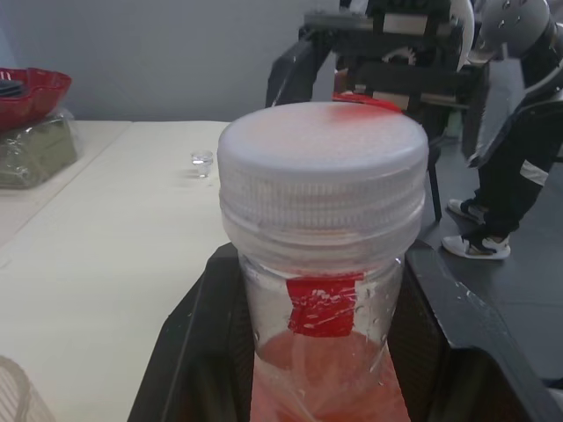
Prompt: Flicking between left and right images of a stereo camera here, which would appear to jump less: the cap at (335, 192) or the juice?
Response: the juice

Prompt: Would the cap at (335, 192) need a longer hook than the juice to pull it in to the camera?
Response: no

